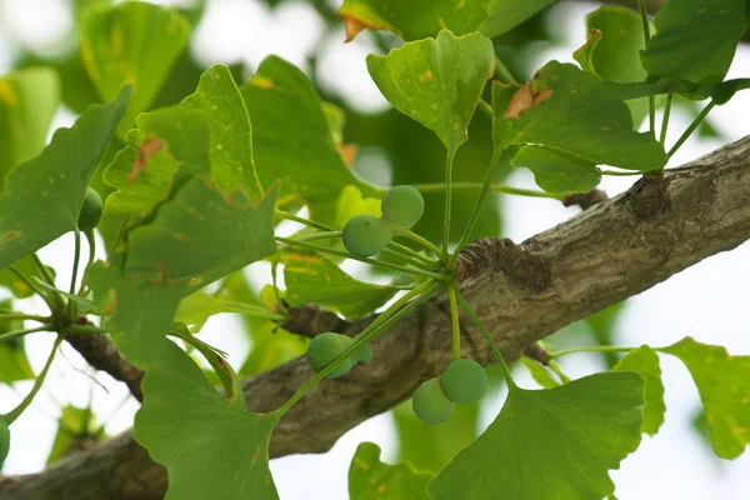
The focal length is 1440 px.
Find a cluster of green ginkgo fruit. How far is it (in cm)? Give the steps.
Position in the image: (385, 225)
Edges: (346, 249), (421, 195)
Size in pixels = √((421 − 346)² + (249 − 195)²) = 92 px
Real size ≈ 3.6 cm
Depth = focal length × real size ÷ size in pixels = 1440 × 3.6 ÷ 92 = 56.3 cm
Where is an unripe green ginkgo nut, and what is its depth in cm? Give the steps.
Position in the image: (464, 381)
Edges: (440, 383), (486, 379)
Size in pixels = √((486 − 440)² + (383 − 379)²) = 46 px
Real size ≈ 1.8 cm
Depth = focal length × real size ÷ size in pixels = 1440 × 1.8 ÷ 46 = 56.3 cm
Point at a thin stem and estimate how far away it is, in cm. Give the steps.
Position in the image: (364, 259)
Edges: (275, 238), (446, 279)
Size in pixels = √((446 − 275)² + (279 − 238)²) = 176 px
Real size ≈ 7.0 cm
Depth = focal length × real size ÷ size in pixels = 1440 × 7.0 ÷ 176 = 57.3 cm
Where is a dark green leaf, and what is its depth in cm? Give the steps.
Position in the image: (573, 119)
Edges: (493, 91), (665, 154)
Size in pixels = √((665 − 493)² + (154 − 91)²) = 183 px
Real size ≈ 6.8 cm
Depth = focal length × real size ÷ size in pixels = 1440 × 6.8 ÷ 183 = 53.5 cm
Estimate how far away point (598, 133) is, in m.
0.529
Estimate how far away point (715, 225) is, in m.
0.599
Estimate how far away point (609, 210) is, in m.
0.622
